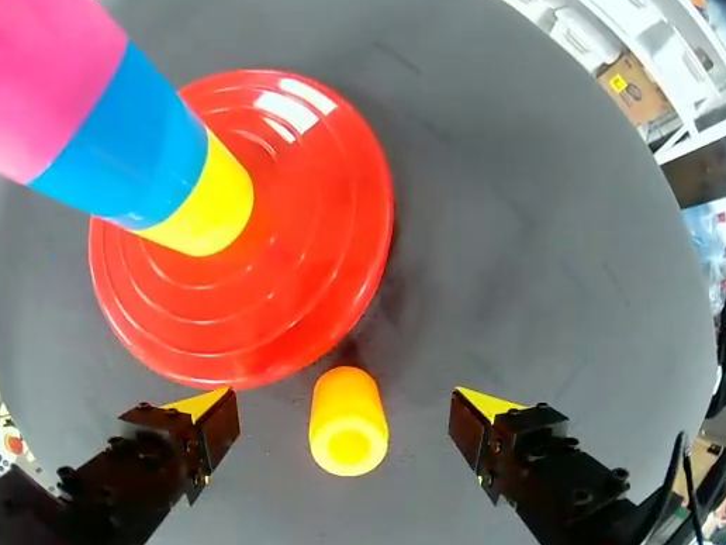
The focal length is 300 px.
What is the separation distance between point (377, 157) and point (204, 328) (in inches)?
4.24

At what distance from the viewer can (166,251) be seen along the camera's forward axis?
116 millimetres

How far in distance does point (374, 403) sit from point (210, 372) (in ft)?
0.237

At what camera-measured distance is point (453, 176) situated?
0.152m

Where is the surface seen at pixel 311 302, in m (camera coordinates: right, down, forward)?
(-0.021, 0.012, 0.119)

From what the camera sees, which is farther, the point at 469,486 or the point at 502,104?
the point at 502,104

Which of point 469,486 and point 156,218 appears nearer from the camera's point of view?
point 156,218

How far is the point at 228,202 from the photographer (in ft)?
0.324

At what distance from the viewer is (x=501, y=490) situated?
0.058 m

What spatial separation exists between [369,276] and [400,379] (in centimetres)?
5.6

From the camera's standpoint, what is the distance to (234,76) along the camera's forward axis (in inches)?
5.02

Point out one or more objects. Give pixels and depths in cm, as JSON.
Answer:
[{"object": "orange cylinder", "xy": [346, 420], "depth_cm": 8.7}]

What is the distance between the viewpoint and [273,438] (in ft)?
0.437

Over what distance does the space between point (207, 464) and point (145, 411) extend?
0.086ft

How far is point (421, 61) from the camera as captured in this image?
15.9cm

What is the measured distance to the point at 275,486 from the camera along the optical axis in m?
0.130

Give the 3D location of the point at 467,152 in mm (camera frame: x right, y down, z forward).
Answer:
(60, -69, 154)

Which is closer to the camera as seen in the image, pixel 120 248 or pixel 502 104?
pixel 120 248
